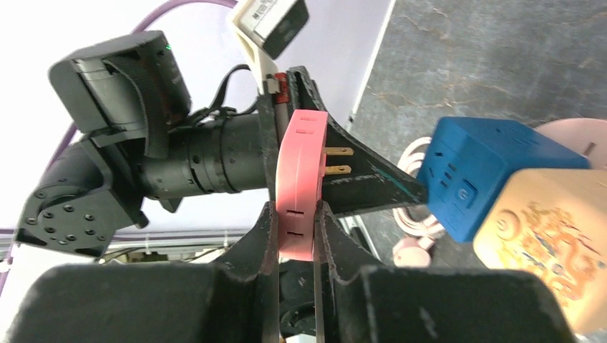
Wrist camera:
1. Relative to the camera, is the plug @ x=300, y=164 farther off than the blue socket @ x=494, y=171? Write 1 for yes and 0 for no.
0
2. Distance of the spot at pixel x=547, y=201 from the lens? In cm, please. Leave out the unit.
13.2
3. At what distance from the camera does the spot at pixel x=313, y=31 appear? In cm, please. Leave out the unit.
47.3
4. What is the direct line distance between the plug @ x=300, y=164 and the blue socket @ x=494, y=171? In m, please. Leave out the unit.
0.105
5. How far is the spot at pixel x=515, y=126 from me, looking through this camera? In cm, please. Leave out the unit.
19.0
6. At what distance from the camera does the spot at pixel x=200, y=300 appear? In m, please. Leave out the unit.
0.034
